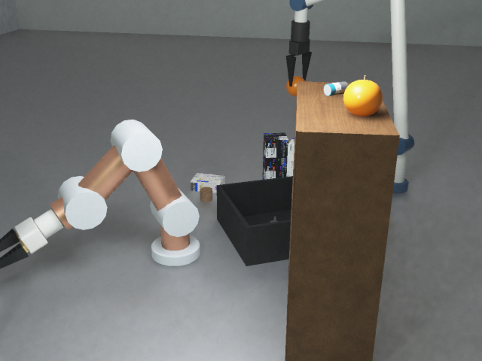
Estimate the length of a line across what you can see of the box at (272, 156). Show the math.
Actual size ≈ 8.4 cm
Edge pixels: (263, 156), (287, 156)
Size in the image = 287 − 263 = 24 px
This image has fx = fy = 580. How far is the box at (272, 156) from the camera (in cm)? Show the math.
Depth = focal length × actual size / size in the image = 580 × 8.4 / 24 = 203.0 cm
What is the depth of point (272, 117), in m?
2.904
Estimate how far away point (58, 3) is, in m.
5.245
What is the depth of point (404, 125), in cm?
199.8
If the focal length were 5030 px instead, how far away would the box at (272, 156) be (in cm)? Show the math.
Depth = focal length × actual size / size in the image = 5030 × 8.4 / 24 = 1760.5 cm
